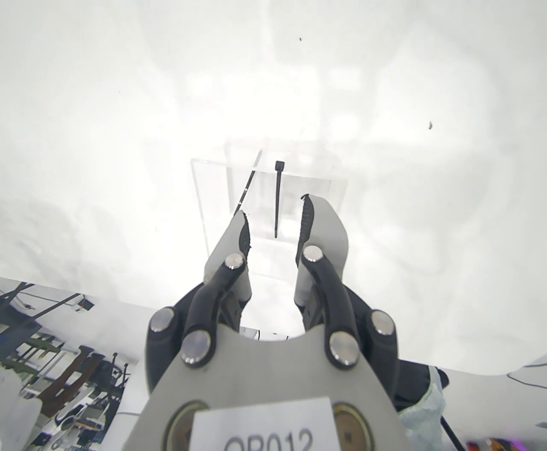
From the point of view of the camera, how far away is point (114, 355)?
3.062 m

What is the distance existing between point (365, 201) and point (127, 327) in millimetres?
3255

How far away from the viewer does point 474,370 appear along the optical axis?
0.245 m

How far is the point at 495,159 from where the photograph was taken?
4.78 inches

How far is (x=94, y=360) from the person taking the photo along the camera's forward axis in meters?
3.150

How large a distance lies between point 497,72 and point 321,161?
99 mm

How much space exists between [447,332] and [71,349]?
5.538 m

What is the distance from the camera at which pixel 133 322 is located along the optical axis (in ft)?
7.290

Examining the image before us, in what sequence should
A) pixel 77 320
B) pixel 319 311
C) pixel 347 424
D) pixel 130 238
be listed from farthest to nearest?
1. pixel 77 320
2. pixel 130 238
3. pixel 319 311
4. pixel 347 424

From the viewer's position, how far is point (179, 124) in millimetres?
145

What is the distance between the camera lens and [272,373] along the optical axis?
5.4 centimetres

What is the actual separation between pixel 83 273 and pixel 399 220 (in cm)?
44.4

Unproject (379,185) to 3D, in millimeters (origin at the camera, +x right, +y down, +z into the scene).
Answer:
(76, -22, 144)

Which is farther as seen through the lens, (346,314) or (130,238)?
(130,238)

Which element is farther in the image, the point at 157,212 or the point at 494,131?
the point at 157,212

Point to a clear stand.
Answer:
[213,192]

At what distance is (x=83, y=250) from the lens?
265mm

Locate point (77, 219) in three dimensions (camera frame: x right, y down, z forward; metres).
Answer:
(-0.245, 0.006, 0.230)
